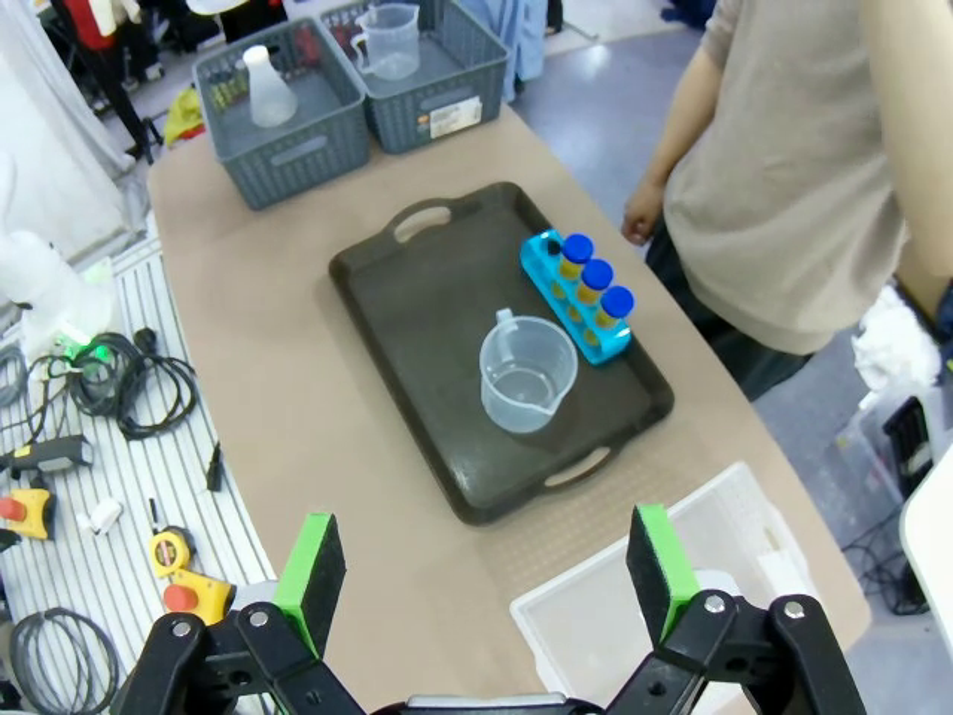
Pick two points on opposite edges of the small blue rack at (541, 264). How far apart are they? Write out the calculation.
Physical size ≈ 17.5 cm
Opposite edges: (533, 237), (616, 355)
Size in the image = √((616 − 533)² + (355 − 237)²) = 144 px
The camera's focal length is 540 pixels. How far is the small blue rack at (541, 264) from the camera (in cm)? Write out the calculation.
Depth = focal length × physical size ÷ size in the image = 540 × 17.5 ÷ 144 = 65.6 cm
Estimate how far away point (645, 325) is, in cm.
66.9
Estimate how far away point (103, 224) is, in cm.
170.6
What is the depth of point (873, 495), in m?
1.438
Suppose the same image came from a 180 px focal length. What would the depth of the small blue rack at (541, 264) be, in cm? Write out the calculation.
Depth = focal length × physical size ÷ size in the image = 180 × 17.5 ÷ 144 = 21.9 cm
